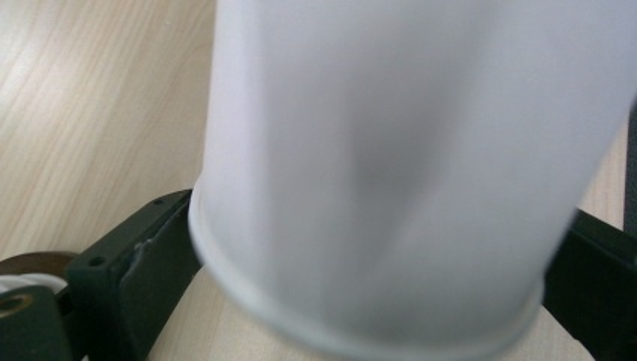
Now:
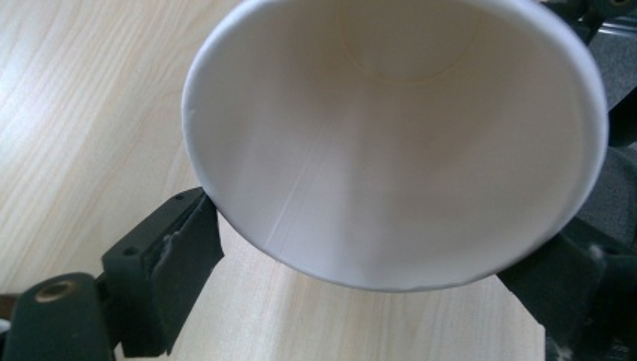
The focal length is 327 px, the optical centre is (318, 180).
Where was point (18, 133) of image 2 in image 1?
[53, 92]
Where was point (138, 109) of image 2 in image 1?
[169, 64]
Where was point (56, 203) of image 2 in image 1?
[94, 163]
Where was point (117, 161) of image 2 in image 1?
[151, 120]
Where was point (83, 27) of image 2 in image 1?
out of view
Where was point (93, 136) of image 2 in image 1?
[126, 94]
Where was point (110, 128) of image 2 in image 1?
[141, 85]
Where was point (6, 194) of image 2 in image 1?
[47, 155]
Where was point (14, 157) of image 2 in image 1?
[51, 117]
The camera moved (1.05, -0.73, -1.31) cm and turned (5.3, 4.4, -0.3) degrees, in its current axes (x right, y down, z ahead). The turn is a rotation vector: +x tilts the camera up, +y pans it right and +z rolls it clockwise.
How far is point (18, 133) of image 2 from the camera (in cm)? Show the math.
Match in image 1: (53, 92)
Lens distortion: small
Corrected for the turn = (53, 92) rotated by (-5.3, -4.4, 0.3) degrees = (15, 117)
Disparity in y = 117 - 133 = -16 px
Pixels from centre = 117 - 180 = -63 px
Depth = (focal length * move down - pixels from centre * move ahead) / disparity = (327 * (-0.73) - (-63) * (-1.31)) / (-16) = (-238.71 - 82.53) / (-16) = -321.24 / (-16) = 20.1 cm
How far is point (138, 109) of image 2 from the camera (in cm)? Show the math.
Match in image 1: (169, 64)
Lens distortion: small
Corrected for the turn = (169, 64) rotated by (-5.3, -4.4, 0.3) degrees = (143, 92)
Disparity in y = 92 - 109 = -17 px
Pixels from centre = 92 - 180 = -88 px
Depth = (focal length * move down - pixels from centre * move ahead) / disparity = (327 * (-0.73) - (-88) * (-1.31)) / (-17) = (-238.71 - 115.28) / (-17) = -353.99 / (-17) = 20.8 cm
